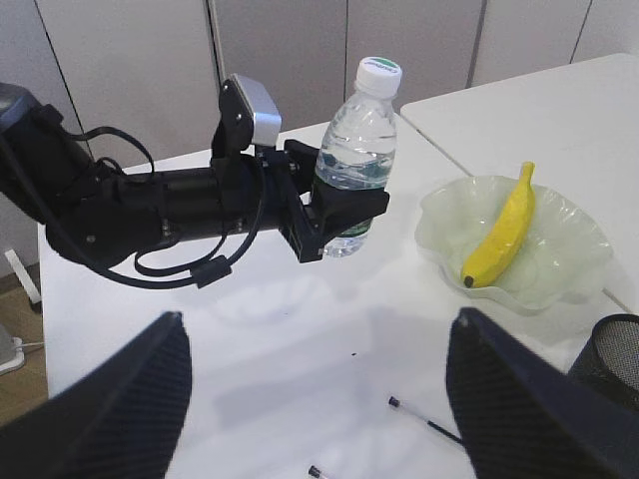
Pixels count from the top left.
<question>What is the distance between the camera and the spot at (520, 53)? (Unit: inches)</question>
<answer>about 58.0 inches</answer>
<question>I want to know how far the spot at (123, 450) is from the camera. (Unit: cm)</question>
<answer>about 8.3 centimeters</answer>
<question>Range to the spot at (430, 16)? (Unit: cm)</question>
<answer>about 149.1 centimeters</answer>
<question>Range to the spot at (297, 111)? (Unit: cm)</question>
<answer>about 154.6 centimeters</answer>
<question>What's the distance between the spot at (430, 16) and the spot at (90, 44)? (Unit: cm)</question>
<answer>about 95.5 centimeters</answer>
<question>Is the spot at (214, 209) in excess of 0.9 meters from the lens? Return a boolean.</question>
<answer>false</answer>
